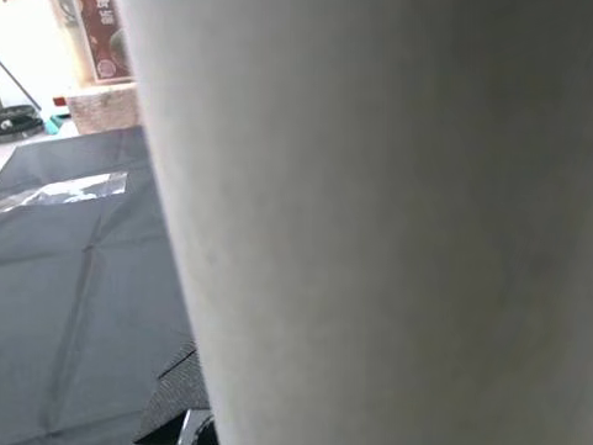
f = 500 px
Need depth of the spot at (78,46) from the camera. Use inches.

40.9 inches, roughly.

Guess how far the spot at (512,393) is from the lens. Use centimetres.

Looks like 4.9 centimetres.

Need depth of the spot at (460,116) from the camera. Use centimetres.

I'd estimate 3.9 centimetres.

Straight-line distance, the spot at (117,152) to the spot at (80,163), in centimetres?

That's roughly 4.6 centimetres.

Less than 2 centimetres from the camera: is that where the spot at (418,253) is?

No.

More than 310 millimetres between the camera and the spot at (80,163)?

Yes.

